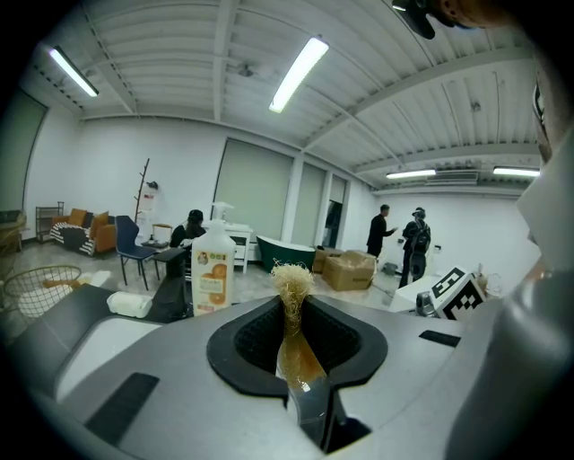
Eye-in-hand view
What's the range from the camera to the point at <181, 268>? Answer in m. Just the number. 0.26
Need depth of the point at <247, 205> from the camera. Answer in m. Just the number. 2.80
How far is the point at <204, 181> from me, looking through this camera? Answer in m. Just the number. 2.33
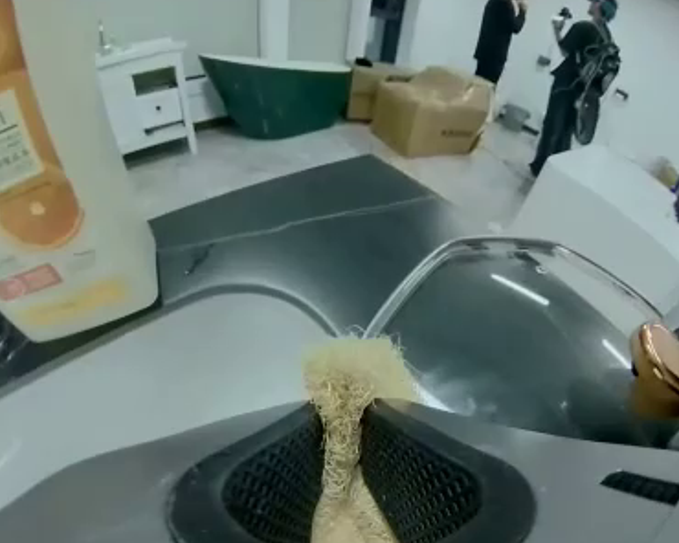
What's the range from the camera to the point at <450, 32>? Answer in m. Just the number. 2.89
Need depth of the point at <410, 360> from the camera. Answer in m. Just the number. 0.15
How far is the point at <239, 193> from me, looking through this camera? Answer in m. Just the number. 0.25
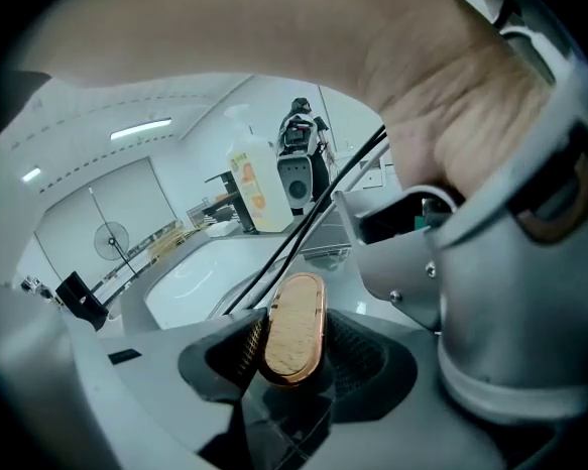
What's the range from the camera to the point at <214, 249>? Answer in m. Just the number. 0.46
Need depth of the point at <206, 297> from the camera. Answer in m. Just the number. 0.26
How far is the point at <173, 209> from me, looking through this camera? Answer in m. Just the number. 3.82
